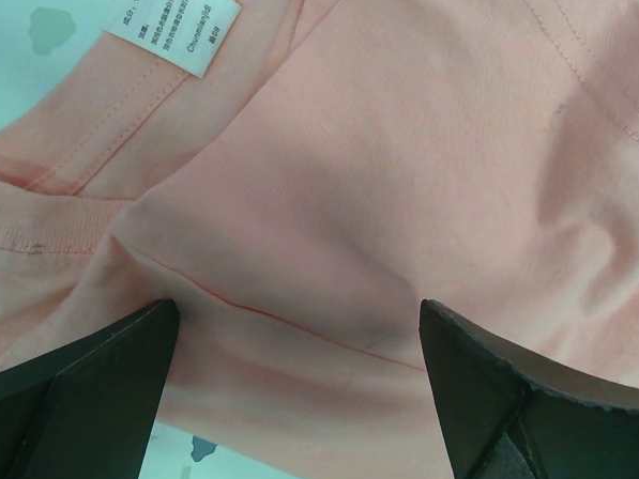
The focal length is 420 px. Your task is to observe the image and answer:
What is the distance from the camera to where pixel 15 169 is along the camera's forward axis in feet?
0.442

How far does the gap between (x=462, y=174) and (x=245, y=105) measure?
8.3cm

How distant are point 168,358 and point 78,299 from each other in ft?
0.114

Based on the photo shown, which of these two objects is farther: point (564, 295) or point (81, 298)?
point (564, 295)

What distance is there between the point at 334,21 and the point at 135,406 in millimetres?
133

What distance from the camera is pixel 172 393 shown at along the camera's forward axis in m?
0.153

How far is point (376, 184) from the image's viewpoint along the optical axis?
0.152 meters

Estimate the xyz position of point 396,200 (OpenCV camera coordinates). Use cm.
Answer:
(2.9, -1.4, 15.5)

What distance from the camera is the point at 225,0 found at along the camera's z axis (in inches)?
5.21

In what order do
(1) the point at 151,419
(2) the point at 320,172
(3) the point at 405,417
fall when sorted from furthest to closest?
(3) the point at 405,417 > (2) the point at 320,172 > (1) the point at 151,419

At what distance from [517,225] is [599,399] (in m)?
0.110

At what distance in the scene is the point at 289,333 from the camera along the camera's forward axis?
155mm

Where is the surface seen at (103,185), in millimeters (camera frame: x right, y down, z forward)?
(-73, -18, 139)

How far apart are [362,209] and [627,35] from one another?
0.118 m

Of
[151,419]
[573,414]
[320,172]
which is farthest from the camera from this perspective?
[320,172]

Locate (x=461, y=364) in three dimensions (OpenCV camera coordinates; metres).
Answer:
(0.036, 0.032, 0.106)

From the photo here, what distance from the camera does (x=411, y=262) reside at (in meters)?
0.161

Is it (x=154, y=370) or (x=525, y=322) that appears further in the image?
(x=525, y=322)

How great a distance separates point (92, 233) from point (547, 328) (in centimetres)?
18.2

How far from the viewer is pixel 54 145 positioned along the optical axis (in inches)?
5.30

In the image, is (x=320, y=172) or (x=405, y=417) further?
(x=405, y=417)

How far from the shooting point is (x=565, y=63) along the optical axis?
0.153m

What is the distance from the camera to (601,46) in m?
0.153
